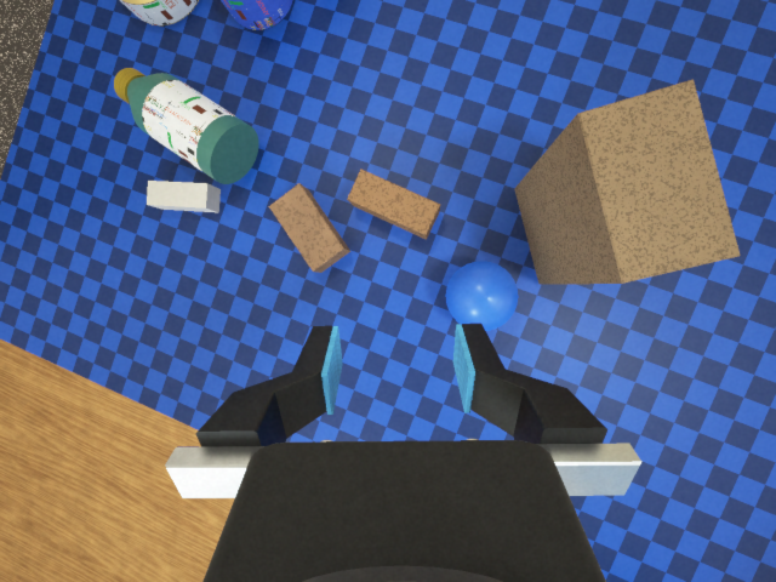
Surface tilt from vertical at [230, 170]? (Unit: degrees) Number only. 0
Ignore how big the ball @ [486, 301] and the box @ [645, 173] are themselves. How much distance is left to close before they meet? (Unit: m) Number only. 0.025
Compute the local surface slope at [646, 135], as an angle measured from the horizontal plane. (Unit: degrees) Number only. 0
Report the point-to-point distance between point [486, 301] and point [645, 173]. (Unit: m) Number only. 0.121
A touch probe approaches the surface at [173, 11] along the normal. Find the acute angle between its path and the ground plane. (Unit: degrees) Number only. 0
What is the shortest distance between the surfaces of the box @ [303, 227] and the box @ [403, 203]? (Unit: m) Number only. 0.026
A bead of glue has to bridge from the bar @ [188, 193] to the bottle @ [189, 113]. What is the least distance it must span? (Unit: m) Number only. 0.008
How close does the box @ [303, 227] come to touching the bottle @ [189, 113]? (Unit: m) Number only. 0.049
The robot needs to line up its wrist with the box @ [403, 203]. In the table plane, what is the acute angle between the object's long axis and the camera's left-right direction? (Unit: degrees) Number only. 26
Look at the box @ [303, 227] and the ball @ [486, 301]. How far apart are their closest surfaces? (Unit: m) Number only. 0.093
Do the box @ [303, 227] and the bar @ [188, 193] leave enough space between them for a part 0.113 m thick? no
